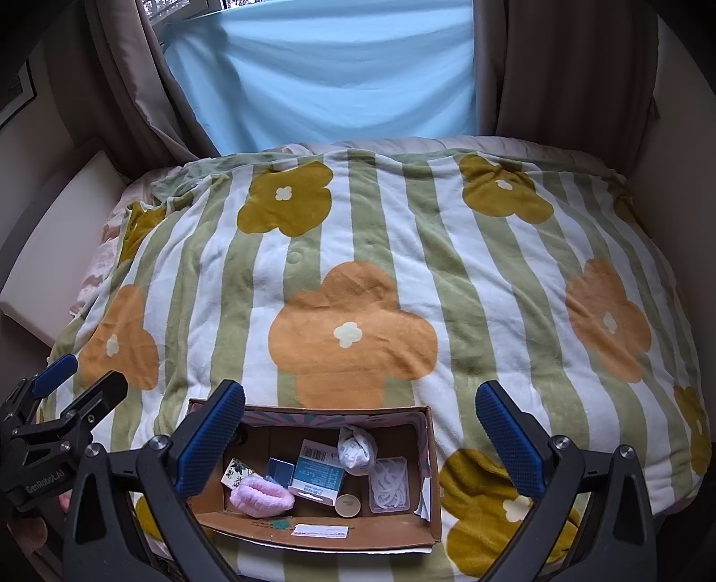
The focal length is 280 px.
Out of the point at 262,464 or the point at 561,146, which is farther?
the point at 561,146

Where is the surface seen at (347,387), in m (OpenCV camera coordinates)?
(-0.017, 0.116, 0.378)

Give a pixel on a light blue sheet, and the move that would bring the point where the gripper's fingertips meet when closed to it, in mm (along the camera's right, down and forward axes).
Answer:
(322, 76), offset (-123, -800, 555)

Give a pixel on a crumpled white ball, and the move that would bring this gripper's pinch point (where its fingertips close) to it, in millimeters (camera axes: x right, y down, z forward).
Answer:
(356, 452), offset (-4, 131, 153)

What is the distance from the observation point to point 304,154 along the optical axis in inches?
27.24

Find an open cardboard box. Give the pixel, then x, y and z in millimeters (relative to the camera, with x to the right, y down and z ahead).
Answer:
(430, 515), at (75, 222, 222)

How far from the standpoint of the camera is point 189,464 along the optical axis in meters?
0.062

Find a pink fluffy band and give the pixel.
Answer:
(262, 495)

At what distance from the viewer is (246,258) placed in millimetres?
509

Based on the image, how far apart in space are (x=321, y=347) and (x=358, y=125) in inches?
33.30

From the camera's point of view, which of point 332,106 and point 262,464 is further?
point 332,106

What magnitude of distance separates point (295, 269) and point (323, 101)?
70.6cm

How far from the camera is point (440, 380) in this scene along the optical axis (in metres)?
0.364

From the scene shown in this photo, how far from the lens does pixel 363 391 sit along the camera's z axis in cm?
37.4

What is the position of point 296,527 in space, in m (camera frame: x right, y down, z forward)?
(-0.074, 0.262, 0.241)

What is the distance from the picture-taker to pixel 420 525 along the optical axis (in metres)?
0.233

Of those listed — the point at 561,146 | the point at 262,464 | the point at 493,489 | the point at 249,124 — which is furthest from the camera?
the point at 249,124

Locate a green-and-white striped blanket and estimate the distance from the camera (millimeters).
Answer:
[403, 269], 475 millimeters

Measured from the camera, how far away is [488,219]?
1.669ft

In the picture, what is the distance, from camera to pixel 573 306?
39.0 cm

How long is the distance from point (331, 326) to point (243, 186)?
1.626 feet

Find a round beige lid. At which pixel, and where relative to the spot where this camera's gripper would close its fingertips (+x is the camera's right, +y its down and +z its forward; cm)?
(348, 505), offset (-1.5, 21.4, 15.0)

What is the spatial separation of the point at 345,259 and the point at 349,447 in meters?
0.318
